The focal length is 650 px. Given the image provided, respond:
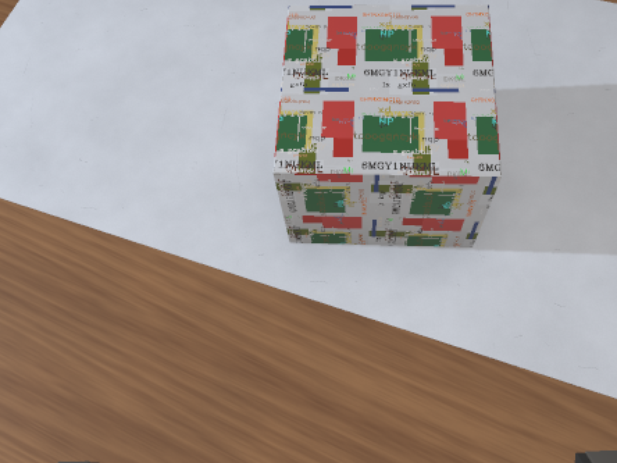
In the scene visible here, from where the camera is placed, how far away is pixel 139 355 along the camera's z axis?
1.273 feet

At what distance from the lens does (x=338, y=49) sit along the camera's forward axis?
356mm

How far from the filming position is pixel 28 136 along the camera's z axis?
458mm

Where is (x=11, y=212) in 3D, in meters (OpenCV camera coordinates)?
(-0.199, -0.013, 0.434)

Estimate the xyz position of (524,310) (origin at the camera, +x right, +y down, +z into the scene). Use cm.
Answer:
(12.7, 4.7, 38.2)

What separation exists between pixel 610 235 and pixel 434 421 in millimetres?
159

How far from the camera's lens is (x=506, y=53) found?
1.507 ft

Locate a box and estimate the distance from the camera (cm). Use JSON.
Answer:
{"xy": [387, 124], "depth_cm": 33.4}

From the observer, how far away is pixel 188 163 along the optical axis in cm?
44.0

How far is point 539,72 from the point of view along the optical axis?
45.0 cm

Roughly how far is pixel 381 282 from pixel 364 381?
61 millimetres

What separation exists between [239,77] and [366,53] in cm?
14.0

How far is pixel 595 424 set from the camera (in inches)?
13.95

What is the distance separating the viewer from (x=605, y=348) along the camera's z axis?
37.0 centimetres
